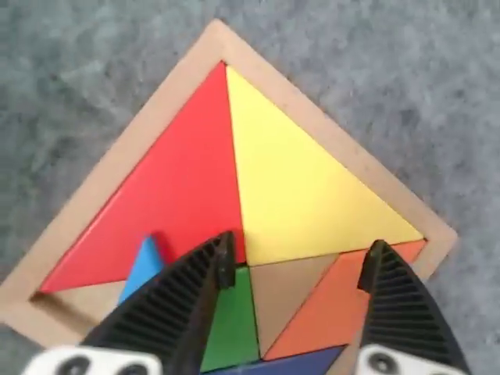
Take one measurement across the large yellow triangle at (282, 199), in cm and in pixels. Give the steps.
Actual size ≈ 4.4 cm
Edges: (245, 242), (326, 150)
Size in the image = √((326 − 245)² + (242 − 150)²) = 123 px
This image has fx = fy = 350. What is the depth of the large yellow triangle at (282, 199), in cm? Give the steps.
Distance from the camera = focal length × actual size ÷ size in the image = 350 × 4.4 ÷ 123 = 12.5 cm
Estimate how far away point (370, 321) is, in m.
0.09
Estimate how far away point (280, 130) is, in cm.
12.4
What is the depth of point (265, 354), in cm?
13.0
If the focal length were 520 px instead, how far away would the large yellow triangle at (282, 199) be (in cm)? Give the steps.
Distance from the camera = focal length × actual size ÷ size in the image = 520 × 4.4 ÷ 123 = 18.6 cm
